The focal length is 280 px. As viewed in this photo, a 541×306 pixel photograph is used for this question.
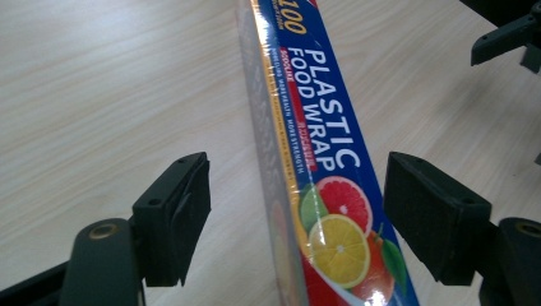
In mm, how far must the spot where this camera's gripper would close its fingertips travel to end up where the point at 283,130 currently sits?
39

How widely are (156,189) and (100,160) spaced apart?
0.429 feet

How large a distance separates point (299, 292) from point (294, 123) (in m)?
0.083

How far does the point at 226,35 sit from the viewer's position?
247 millimetres

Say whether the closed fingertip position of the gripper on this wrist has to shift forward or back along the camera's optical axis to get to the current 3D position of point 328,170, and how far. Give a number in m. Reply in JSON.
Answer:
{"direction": "forward", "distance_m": 0.026}

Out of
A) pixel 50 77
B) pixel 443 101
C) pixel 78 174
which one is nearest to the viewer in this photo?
pixel 78 174

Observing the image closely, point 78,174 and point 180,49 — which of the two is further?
point 180,49

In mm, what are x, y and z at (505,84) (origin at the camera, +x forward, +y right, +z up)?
(287, 245, 72)

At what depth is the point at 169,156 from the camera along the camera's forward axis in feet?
0.616

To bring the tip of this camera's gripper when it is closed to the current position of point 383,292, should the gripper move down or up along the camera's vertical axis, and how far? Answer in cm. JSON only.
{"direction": "down", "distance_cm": 5.2}

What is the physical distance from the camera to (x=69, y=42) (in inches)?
8.42

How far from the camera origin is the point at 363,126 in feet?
0.749

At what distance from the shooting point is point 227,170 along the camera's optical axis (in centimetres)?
19.1

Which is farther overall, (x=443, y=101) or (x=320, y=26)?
(x=443, y=101)

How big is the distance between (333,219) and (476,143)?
7.71 inches

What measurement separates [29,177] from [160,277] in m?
0.153

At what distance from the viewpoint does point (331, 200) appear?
0.433ft

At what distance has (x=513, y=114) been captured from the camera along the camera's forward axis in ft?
0.881

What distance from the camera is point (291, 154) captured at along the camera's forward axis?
0.141 m

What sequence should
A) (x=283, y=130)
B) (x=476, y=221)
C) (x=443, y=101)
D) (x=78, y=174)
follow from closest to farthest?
(x=476, y=221) → (x=283, y=130) → (x=78, y=174) → (x=443, y=101)

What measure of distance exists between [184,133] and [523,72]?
362 mm

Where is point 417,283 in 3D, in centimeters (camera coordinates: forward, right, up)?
(18.0, 9.6, -8.5)

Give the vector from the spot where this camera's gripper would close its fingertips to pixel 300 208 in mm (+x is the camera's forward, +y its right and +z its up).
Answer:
(16, 4, -18)

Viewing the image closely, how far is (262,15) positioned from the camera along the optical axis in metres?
0.185

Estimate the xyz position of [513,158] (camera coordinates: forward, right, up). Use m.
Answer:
(0.243, 0.215, -0.005)

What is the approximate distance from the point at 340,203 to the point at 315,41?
4.35 inches
